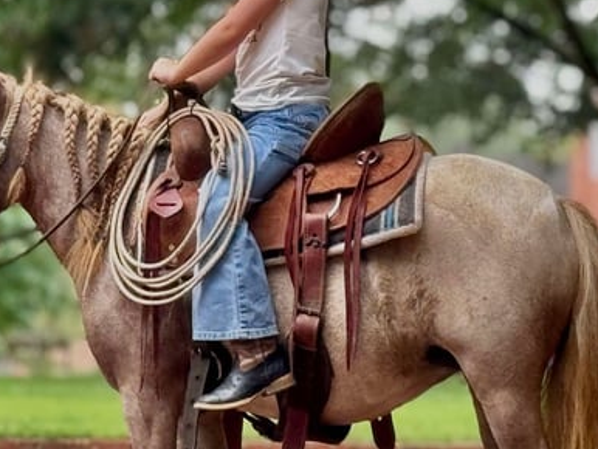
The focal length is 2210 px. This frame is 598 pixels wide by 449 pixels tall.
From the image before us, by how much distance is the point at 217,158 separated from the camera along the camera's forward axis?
7.99 metres

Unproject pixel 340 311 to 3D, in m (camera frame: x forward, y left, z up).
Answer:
(7.89, -0.15, -0.31)

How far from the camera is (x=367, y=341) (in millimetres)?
7876

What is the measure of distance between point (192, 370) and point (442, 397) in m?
18.3

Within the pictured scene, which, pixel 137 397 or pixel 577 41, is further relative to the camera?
pixel 577 41

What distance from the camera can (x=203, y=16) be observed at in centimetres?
3548

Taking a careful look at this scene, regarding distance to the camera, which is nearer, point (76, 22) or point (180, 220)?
point (180, 220)

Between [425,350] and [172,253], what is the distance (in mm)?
979

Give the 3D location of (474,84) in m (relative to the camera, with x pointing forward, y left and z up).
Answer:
(35.49, -2.81, 2.24)

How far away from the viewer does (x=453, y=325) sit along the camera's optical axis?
7814 mm

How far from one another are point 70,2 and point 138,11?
1.08m

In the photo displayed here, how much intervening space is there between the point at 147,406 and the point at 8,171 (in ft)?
3.59

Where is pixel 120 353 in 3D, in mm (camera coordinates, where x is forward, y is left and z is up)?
(8074, 655, -473)

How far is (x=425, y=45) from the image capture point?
3551cm

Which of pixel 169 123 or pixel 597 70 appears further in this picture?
pixel 597 70

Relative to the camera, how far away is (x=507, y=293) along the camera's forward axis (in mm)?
7789

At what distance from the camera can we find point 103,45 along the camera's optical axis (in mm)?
34062

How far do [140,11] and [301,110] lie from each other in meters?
25.3

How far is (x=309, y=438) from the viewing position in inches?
322

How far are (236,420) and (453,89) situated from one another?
26.9 meters

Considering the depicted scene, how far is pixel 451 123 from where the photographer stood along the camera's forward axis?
36600mm
